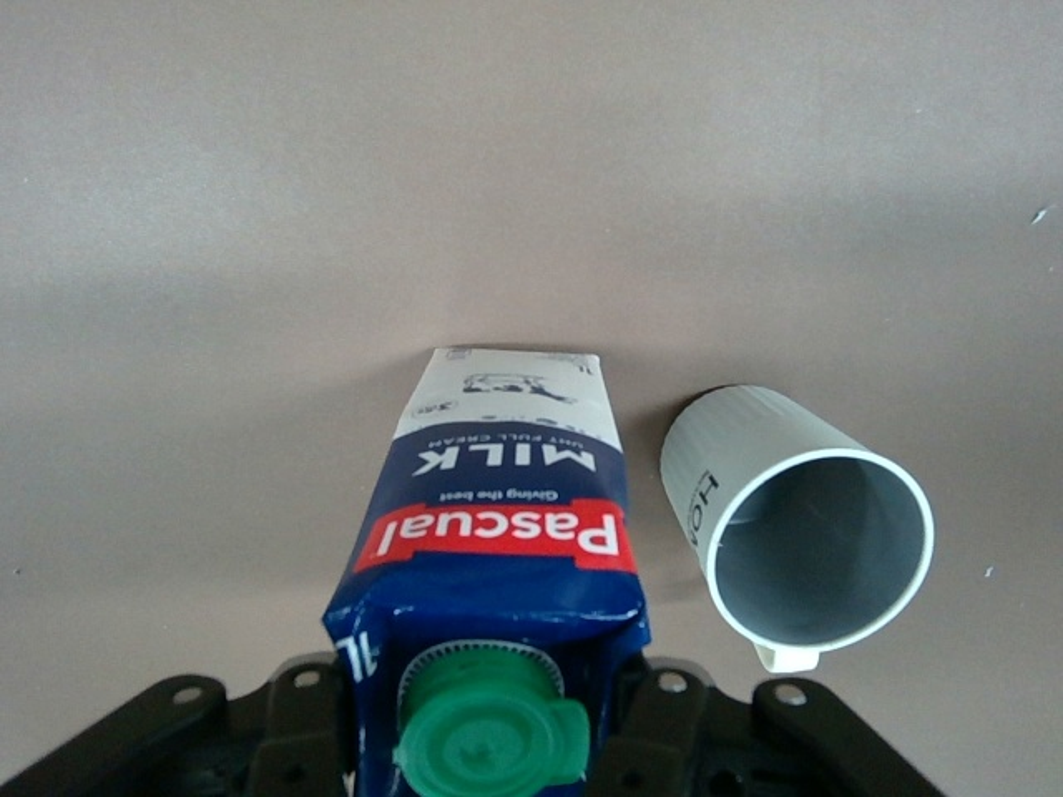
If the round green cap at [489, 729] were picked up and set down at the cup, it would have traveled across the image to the right.
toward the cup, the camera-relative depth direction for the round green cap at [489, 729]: farther
